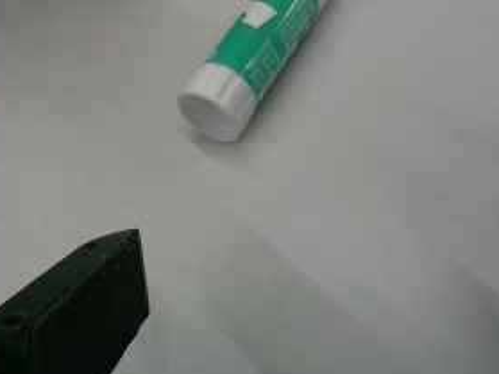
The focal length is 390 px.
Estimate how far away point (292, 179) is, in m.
0.138
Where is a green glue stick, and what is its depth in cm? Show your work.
Pixel: (226, 88)
Edge pixels: (223, 40), (275, 74)
Size in the image = sqrt((275 - 223)^2 + (74 - 40)^2) = 62 px
Real size: about 2.2 cm
Depth = focal length * real size / size in the image = 390 * 2.2 / 62 = 13.8 cm
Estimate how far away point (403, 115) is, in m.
0.146
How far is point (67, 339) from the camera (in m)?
0.062
